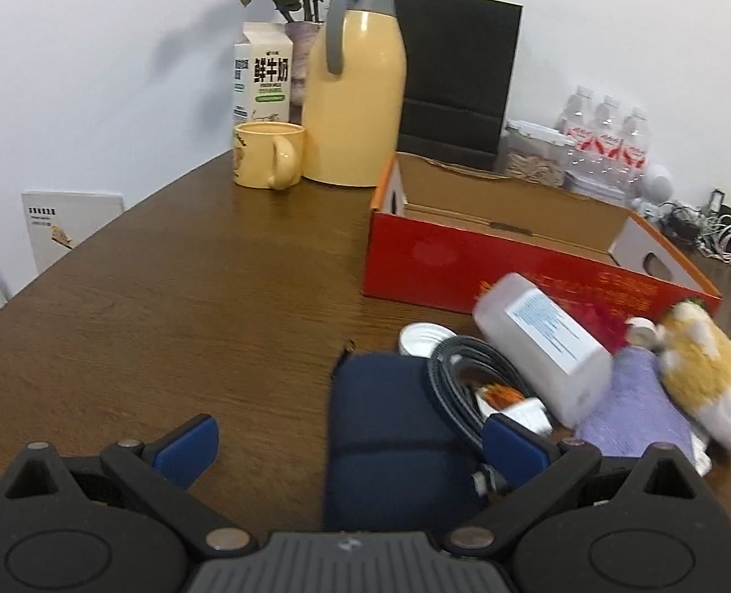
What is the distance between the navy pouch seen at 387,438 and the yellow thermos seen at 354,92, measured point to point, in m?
0.454
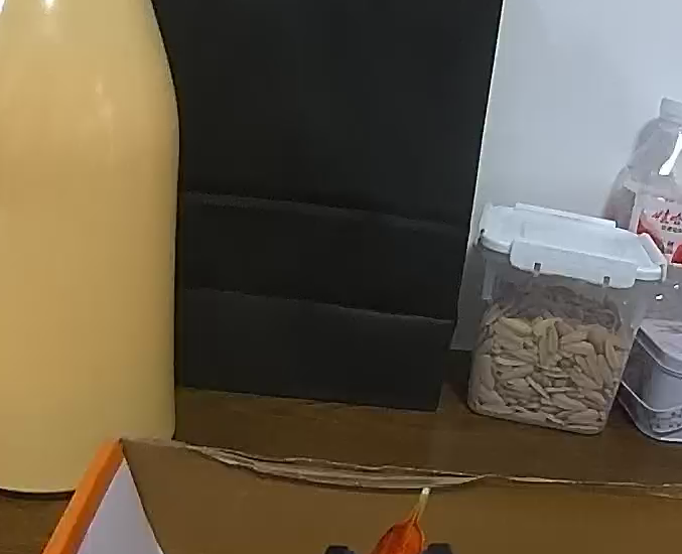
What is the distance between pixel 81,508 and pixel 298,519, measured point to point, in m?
0.095
